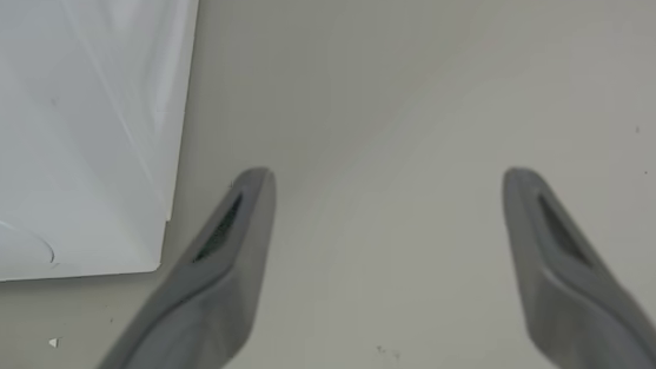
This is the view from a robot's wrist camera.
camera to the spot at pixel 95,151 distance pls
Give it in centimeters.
34.6 centimeters
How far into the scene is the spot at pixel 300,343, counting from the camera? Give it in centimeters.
44.4 centimeters
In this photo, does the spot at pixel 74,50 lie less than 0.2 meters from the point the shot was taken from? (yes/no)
no
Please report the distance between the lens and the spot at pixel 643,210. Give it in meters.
0.486 meters
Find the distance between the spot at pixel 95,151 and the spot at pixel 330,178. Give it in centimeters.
22.5 centimeters
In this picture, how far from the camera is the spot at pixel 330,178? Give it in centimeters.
52.5 centimeters
